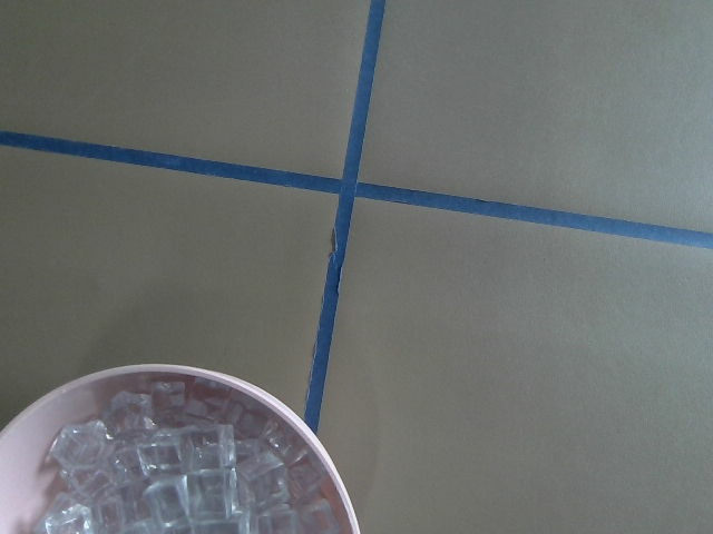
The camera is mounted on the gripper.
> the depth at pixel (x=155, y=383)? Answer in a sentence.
From where the picture was taken, pixel (x=155, y=383) is about 11.3 in away.
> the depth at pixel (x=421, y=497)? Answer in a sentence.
From where the picture was taken, pixel (x=421, y=497) is about 13.1 in away.
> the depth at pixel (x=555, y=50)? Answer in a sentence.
From where the picture was taken, pixel (x=555, y=50) is about 13.6 in away.
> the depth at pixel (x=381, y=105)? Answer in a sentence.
From where the picture was taken, pixel (x=381, y=105) is about 13.6 in away.
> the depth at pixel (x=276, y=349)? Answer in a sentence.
From where the picture was taken, pixel (x=276, y=349) is about 13.4 in away.
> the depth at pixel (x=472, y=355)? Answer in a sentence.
From where the picture was taken, pixel (x=472, y=355) is about 13.3 in away.
